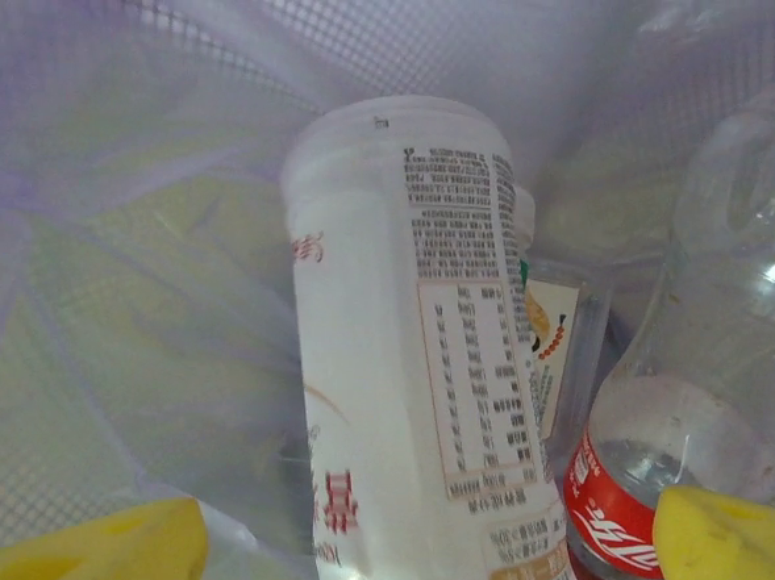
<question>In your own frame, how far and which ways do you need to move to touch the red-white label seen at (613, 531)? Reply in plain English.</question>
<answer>My fingers reach the red-white label seen at (613, 531) once I move 6.7 cm right, 7.3 cm down and 6.3 cm forward.</answer>
